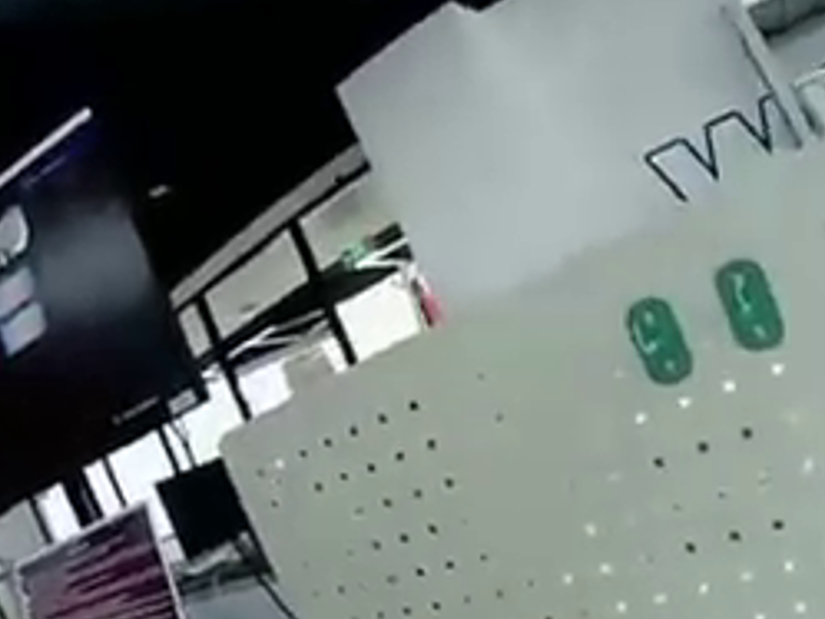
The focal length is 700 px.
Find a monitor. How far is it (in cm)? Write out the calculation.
Position in the image: (203, 501)
Edges: (189, 473), (221, 549)
Span in pixels = √((221 - 189)² + (549 - 473)²) = 82 px
True span ≈ 35.1 cm
Distance from the camera = focal length × true span / span in pixels = 700 × 35.1 / 82 = 299.6 cm
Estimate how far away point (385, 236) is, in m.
3.85
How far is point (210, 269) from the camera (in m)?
4.67
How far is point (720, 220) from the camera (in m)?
0.30
